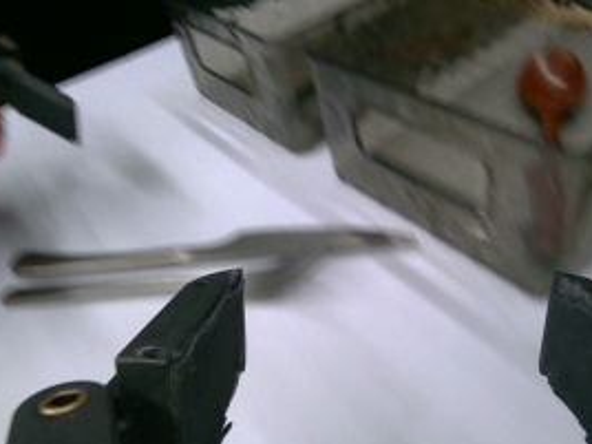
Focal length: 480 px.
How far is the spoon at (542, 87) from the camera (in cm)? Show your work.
Physical size ~ 4.1 cm
Opposite edges: (519, 75), (576, 106)
Size in pixels = sqrt((576 - 519)**2 + (106 - 75)**2) = 65 px
Depth = focal length * physical size / size in pixels = 480 * 4.1 / 65 = 30.3 cm
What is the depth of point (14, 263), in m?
0.277
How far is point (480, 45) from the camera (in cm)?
32.3
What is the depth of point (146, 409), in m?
0.066
